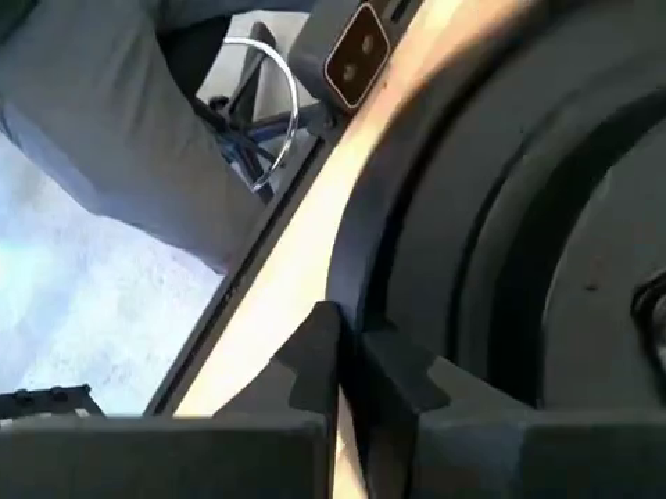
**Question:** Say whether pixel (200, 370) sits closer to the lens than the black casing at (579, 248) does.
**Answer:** Nope.

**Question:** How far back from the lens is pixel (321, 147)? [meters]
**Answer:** The depth is 0.26 meters.

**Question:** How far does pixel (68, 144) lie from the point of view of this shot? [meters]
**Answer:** Pixel (68, 144) sits about 0.56 meters away.

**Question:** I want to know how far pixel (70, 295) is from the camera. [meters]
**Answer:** Its depth is about 1.25 meters.

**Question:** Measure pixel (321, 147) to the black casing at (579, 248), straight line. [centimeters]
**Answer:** That's roughly 16 centimeters.

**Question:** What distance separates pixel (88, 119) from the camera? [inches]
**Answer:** I'd estimate 22 inches.

